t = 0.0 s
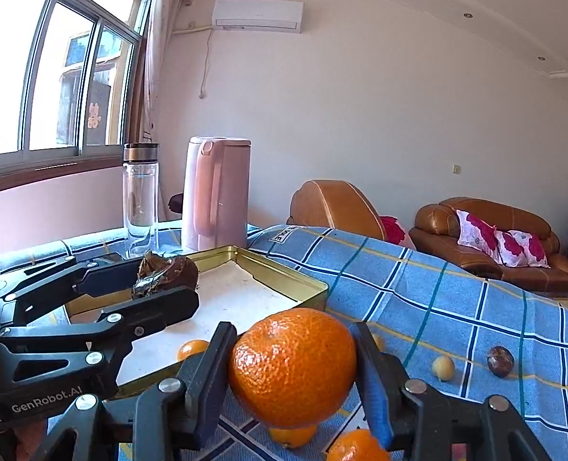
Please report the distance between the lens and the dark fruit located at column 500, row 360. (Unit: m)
0.25 meters
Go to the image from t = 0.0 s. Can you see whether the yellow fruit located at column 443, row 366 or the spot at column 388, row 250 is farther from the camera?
The spot at column 388, row 250
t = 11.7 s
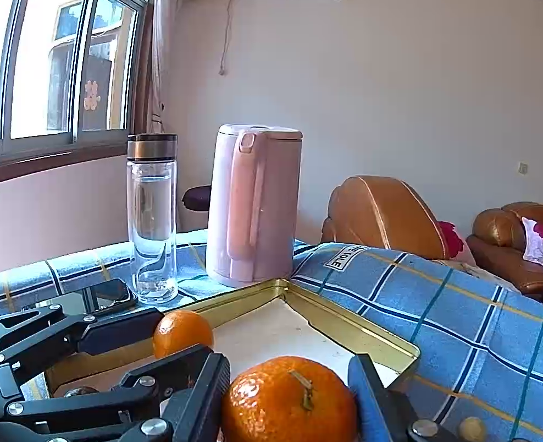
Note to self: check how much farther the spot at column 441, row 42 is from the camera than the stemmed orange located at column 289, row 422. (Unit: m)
2.06 meters
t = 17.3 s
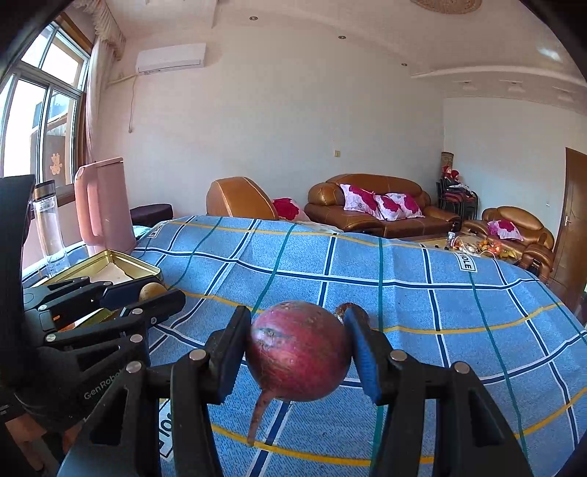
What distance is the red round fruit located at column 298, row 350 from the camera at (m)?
0.08 meters
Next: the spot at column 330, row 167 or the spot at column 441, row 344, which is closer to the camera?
The spot at column 441, row 344
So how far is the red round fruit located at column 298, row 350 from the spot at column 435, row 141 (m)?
4.65 meters
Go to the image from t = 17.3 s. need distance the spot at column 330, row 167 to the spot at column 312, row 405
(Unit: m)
2.91 meters
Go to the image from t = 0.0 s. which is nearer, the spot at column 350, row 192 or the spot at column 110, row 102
The spot at column 350, row 192
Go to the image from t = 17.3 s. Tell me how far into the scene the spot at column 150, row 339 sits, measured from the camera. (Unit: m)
0.21 meters
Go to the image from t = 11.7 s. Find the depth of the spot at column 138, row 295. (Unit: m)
0.43 meters
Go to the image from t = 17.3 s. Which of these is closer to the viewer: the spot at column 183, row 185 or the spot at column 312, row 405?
The spot at column 312, row 405
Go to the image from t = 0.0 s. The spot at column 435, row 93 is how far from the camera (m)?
2.38 meters
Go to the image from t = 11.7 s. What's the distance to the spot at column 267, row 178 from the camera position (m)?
0.44 meters
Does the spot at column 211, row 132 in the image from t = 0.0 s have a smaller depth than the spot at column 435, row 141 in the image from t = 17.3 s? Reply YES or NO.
YES
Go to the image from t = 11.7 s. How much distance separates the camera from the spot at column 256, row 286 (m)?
0.38 meters
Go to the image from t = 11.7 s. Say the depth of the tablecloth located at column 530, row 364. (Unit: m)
0.28 meters
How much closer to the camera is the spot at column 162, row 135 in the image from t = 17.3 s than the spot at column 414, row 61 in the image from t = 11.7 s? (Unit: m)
0.35 meters
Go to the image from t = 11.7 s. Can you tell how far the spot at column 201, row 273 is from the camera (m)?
0.52 meters
